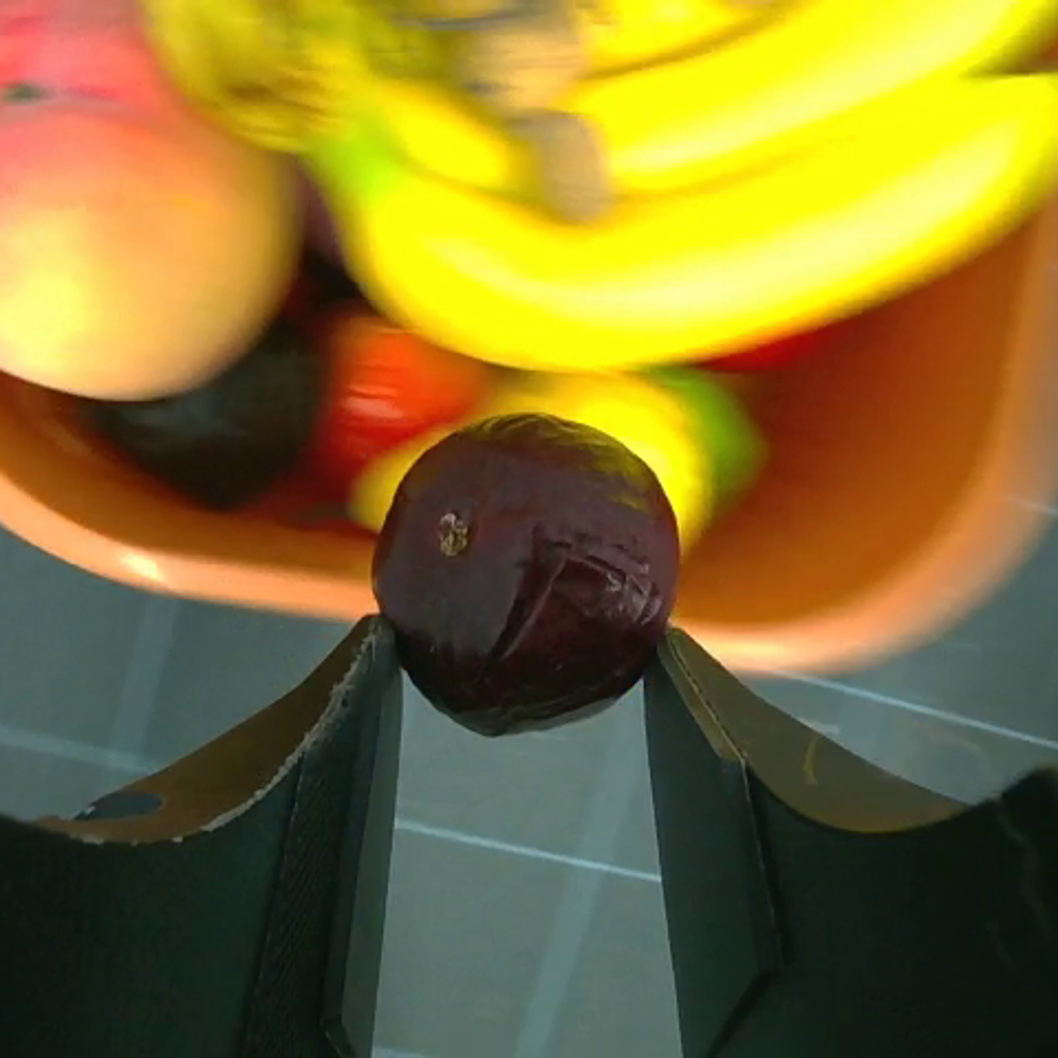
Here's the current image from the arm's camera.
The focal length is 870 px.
If this image had been mistakenly mirrored left-to-right, on which side of the peach-like fruit at (x=71, y=210) would the dark maroon round fruit at (x=527, y=563) appear, left or right? Return JSON.
Answer:
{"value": "left"}
Which has less clearance from the photo's top edge, the dark maroon round fruit at (x=527, y=563) or the peach-like fruit at (x=71, y=210)? Return JSON.
Answer:
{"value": "the peach-like fruit"}
If the arm is centered on the dark maroon round fruit at (x=527, y=563) and needs to be centered on the peach-like fruit at (x=71, y=210), does it move left or right in the camera view? Return JSON.
Answer:
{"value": "left"}
